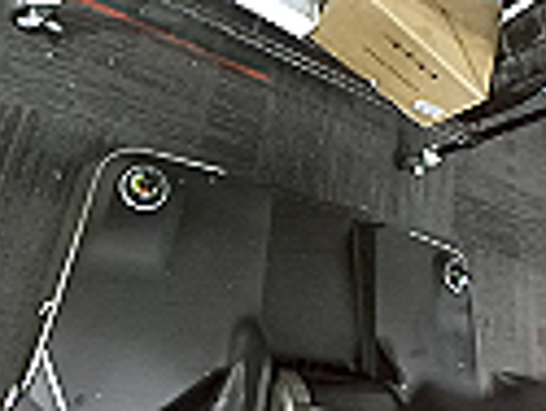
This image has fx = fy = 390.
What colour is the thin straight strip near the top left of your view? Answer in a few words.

Red or orange-red

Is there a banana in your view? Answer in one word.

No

The dark floor near (24, 133) or the surface at (181, 137), which one's closer?

The dark floor near (24, 133).

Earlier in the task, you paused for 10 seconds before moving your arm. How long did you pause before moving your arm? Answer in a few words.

10 seconds

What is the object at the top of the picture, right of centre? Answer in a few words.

A cardboard box

